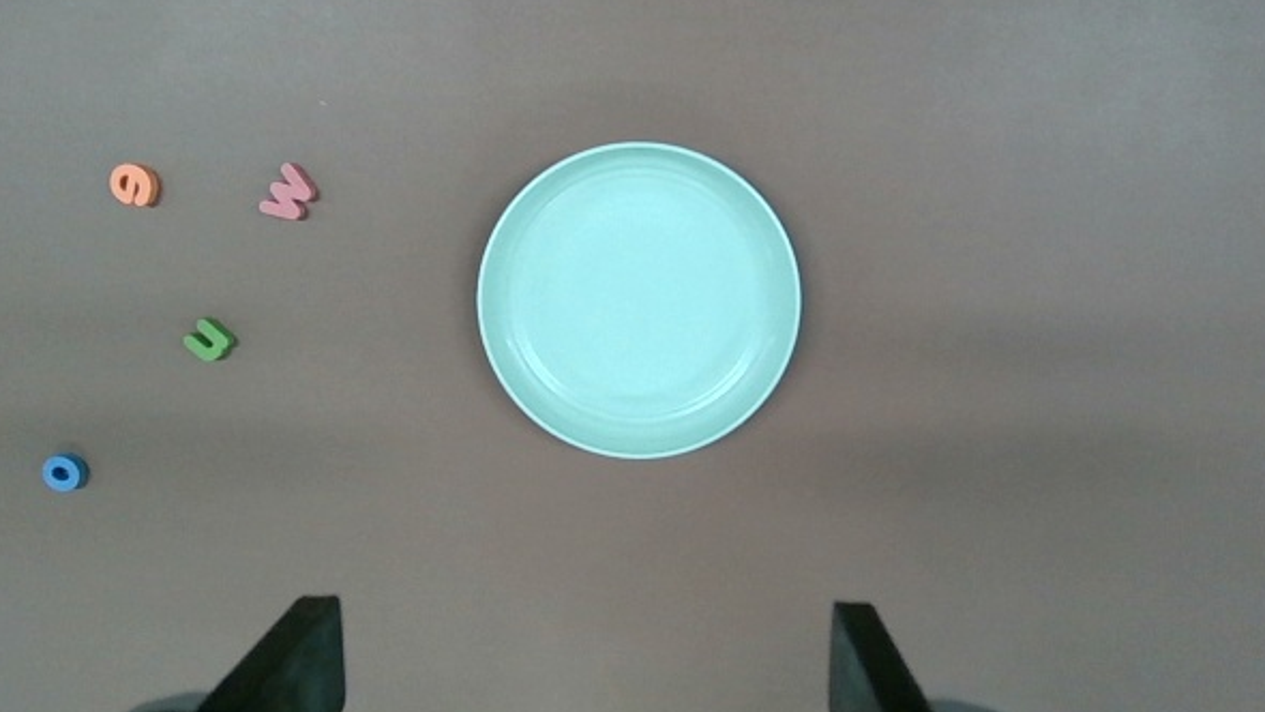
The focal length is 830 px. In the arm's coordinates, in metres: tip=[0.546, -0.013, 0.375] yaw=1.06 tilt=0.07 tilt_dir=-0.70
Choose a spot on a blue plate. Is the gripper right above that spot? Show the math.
Blue plate: pixel (640, 282)
Spot straight below the gripper: (633, 304)
Error right in the picture ≈ 0.004 m
Error up in the picture ≈ 0.014 m
Picture right, in the arm's axes = (cos(yaw), sin(yaw)) = (cos(1.06), sin(1.06)) = (0.489, 0.872)
Picture up, in the arm's axes = (-sin(yaw), cos(yaw)) = (-0.872, 0.489)
Move = error right × picture right + error up × picture up = 0.004 × (0.489, 0.872) + 0.014 × (-0.872, 0.489) = (-0.010, 0.010) m
New position = tip + move = (0.546, -0.013) + (-0.010, 0.010) = (0.536, -0.003) m
Length of the move = √((-0.010)² + 0.010²) = 0.014 m
Lined up (within 0.02 m)? 0.014 < 0.02, so yes
